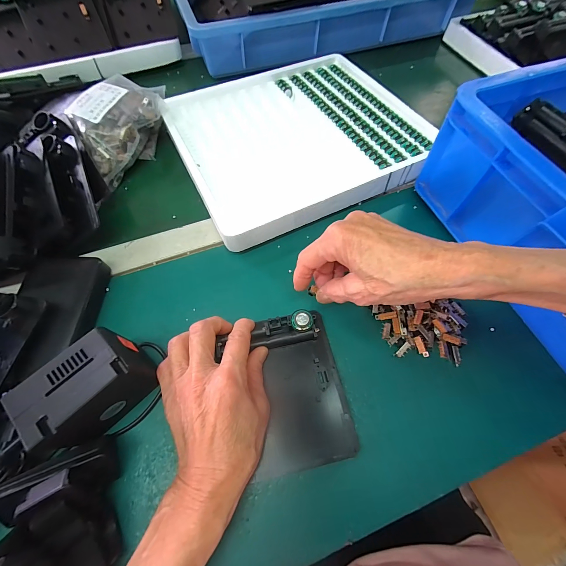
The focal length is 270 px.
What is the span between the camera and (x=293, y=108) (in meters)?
0.422

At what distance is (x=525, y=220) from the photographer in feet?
0.773

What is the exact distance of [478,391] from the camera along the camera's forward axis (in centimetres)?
25.7

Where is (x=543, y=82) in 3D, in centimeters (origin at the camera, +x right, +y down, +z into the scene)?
(26.8, -20.6, 28.2)

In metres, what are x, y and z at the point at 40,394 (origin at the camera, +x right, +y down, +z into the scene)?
(-0.164, 0.075, 0.186)

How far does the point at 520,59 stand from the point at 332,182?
0.440 meters

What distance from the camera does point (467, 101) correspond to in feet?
0.837

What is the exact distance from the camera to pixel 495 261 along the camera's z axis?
160mm

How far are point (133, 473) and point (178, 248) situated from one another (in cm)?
22.1

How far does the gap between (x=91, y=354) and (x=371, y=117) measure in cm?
44.2

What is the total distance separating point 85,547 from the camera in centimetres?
18.3

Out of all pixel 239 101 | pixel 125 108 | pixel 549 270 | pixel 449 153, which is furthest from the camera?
pixel 239 101

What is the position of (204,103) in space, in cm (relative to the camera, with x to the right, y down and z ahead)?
(-12.1, -27.9, 42.6)

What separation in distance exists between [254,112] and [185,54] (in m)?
0.232

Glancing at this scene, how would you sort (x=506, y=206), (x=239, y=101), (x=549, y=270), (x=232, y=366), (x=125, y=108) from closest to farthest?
(x=549, y=270)
(x=232, y=366)
(x=506, y=206)
(x=125, y=108)
(x=239, y=101)

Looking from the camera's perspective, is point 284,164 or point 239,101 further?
point 239,101

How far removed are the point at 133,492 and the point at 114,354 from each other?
118mm

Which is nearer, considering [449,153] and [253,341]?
[253,341]

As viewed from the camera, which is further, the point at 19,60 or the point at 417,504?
the point at 19,60

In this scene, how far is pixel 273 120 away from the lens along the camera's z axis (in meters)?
0.418

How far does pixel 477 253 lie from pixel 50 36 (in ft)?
2.312

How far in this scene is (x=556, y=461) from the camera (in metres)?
0.759

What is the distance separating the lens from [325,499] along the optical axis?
21.8 centimetres
